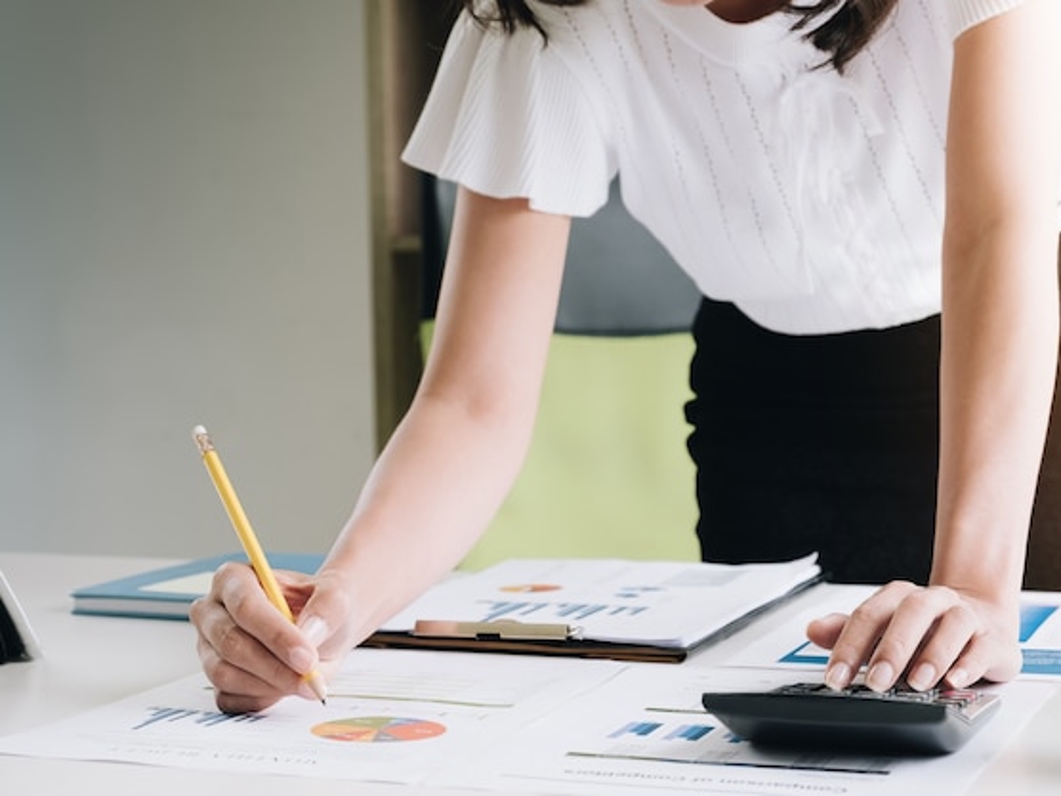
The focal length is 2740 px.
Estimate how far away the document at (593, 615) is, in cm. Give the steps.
Edges: (365, 643), (818, 567)
True size ≈ 32.3 cm
Apparent size = √((818 − 365)² + (643 − 567)²) = 459 px
Distance from the camera = focal length × true size / apparent size = 2740 × 32.3 / 459 = 192.8 cm
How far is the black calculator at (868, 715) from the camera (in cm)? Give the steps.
Edges: (701, 706), (992, 717)
True size ≈ 15.6 cm
Apparent size = √((992 − 701)² + (717 − 706)²) = 291 px
Distance from the camera = focal length × true size / apparent size = 2740 × 15.6 / 291 = 146.9 cm
